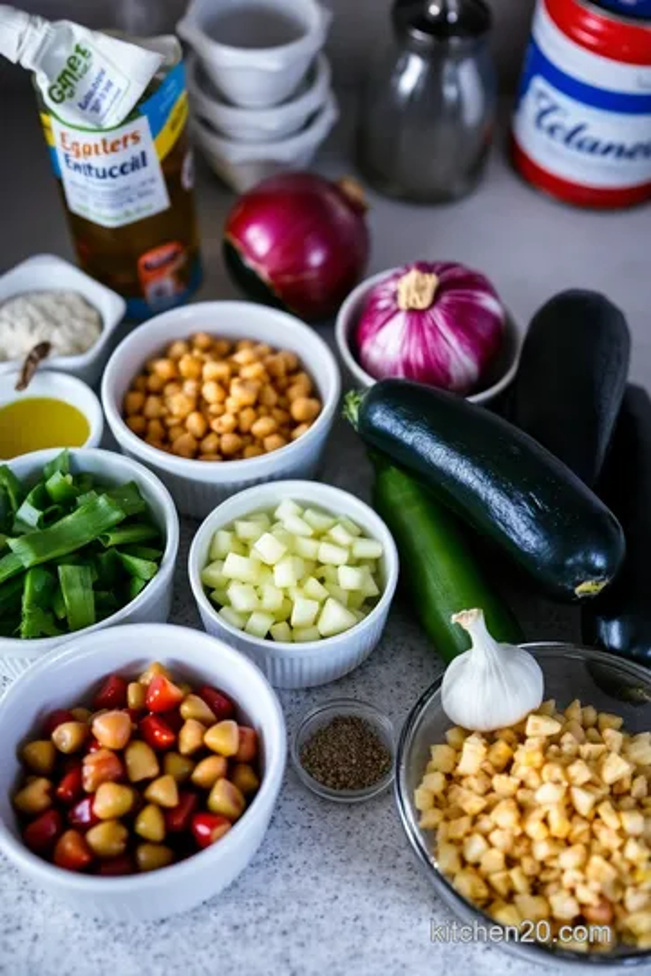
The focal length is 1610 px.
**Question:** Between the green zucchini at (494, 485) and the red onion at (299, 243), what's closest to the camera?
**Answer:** The green zucchini.

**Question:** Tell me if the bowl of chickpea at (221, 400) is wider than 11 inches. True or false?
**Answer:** False.

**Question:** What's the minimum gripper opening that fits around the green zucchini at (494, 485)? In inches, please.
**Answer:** Approximately 2.0 inches.

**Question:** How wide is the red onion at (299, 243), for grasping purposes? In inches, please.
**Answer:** Approximately 3.2 inches.

